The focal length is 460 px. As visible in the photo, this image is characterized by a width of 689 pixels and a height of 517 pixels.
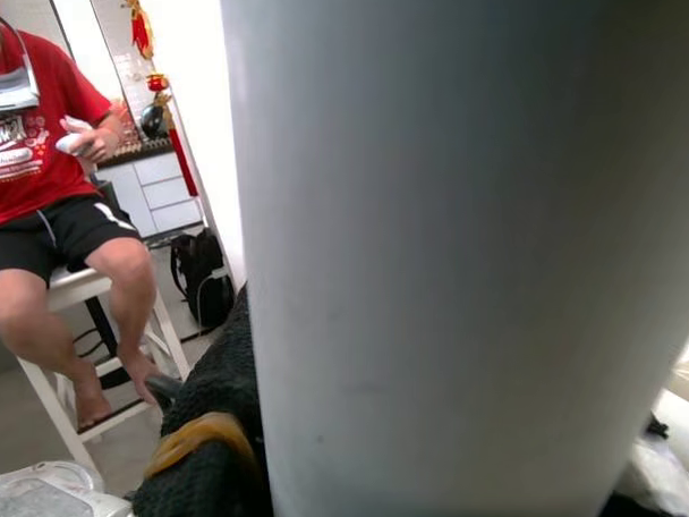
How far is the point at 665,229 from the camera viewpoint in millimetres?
47

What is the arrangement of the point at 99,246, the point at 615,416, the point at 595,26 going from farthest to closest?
1. the point at 99,246
2. the point at 615,416
3. the point at 595,26

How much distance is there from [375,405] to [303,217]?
26mm

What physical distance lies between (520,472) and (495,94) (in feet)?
0.16

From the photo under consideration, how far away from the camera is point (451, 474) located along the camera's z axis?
0.203ft

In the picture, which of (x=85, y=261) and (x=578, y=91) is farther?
(x=85, y=261)

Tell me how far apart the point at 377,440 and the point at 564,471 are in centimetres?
2.6

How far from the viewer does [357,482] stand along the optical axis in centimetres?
6.5

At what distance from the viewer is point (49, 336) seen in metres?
0.95

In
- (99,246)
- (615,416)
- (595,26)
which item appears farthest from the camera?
(99,246)

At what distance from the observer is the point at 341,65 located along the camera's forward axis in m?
0.04

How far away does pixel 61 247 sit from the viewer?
975 millimetres

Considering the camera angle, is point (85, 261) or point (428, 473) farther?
point (85, 261)

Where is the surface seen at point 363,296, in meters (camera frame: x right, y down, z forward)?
(0.002, 0.004, 0.053)

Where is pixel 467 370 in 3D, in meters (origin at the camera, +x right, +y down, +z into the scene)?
(0.015, 0.013, 0.055)

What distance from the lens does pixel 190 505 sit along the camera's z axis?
0.200 ft

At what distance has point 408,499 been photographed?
0.213 feet

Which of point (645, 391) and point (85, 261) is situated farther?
point (85, 261)

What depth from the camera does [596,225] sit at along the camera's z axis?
0.05 m

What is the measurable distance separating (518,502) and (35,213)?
3.761 feet

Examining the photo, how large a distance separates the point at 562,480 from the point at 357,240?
0.04 metres

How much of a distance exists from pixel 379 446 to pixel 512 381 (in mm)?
20

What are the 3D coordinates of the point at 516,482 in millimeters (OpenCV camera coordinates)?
(23, 30, 63)
